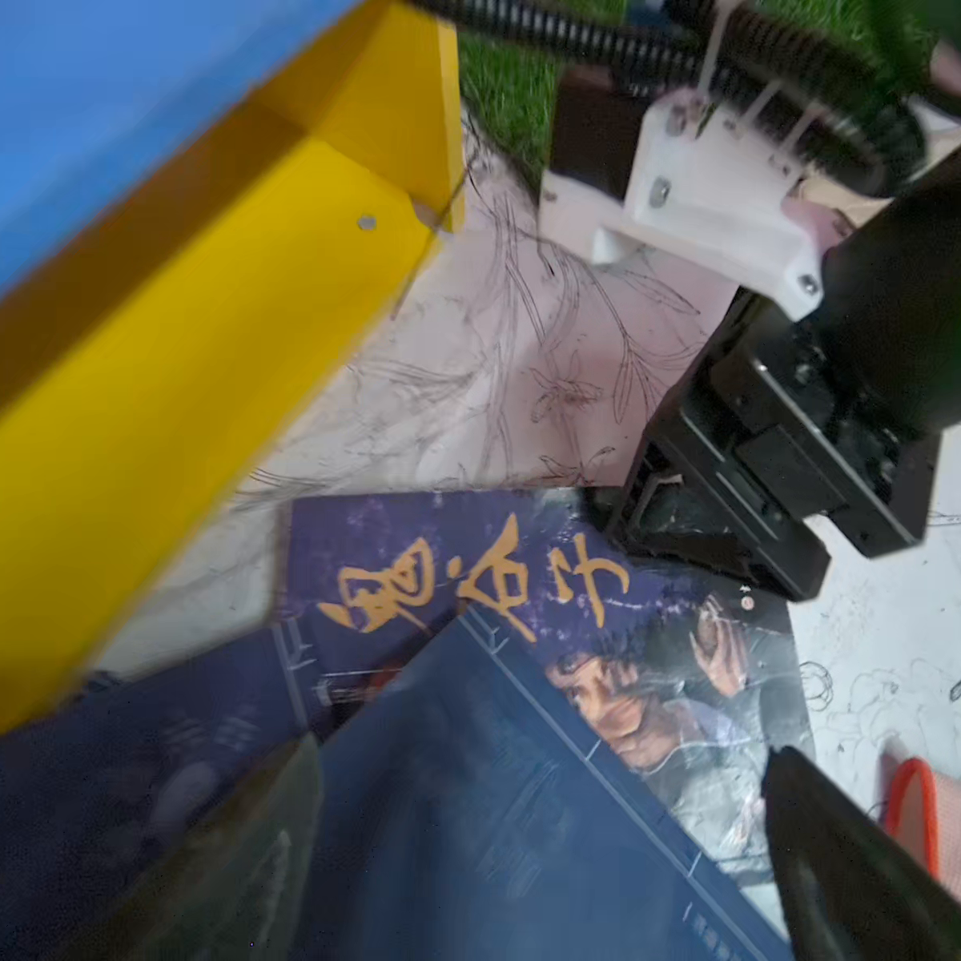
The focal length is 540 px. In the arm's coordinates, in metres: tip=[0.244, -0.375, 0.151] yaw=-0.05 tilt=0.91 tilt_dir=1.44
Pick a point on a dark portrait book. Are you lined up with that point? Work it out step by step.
Dark portrait book: at (661, 645)
Going straight down, the gripper lands at: (517, 757)
Error right in the picture ≈ 0.061 m
Error up in the picture ≈ 0.038 m
Picture right, in the arm's axes = (cos(yaw), sin(yaw)) = (cos(-0.05), sin(-0.05)) = (0.999, -0.050)
Picture up, in the arm's axes = (-sin(yaw), cos(yaw)) = (0.050, 0.999)
Move = error right × picture right + error up × picture up = 0.061 × (0.999, -0.050) + 0.038 × (0.050, 0.999) = (0.063, 0.035) m
Target = tip + move = (0.244, -0.375) + (0.063, 0.035) = (0.307, -0.340) m
Distance to move = √(0.063² + 0.035²) = 0.072 m
Lined up (within 0.02 m)? 0.072 ≥ 0.02, so no
